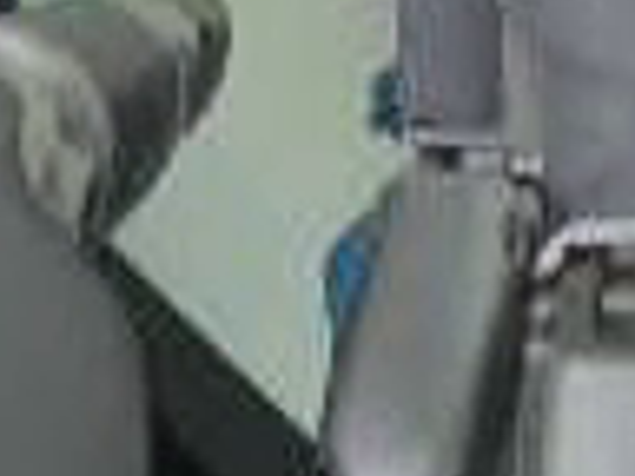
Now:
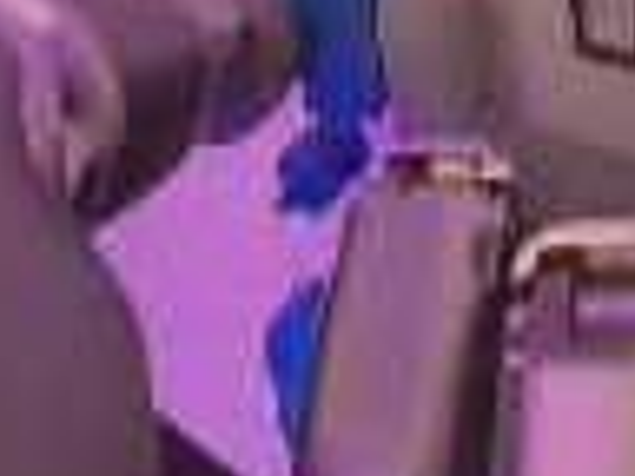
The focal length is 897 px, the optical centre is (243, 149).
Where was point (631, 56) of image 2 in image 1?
out of view
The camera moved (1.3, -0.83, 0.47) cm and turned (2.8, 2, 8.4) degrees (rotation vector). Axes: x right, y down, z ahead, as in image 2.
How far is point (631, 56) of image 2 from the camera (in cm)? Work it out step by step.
Match in image 1: out of view, so can't triangulate
Depth ≈ 12.1 cm
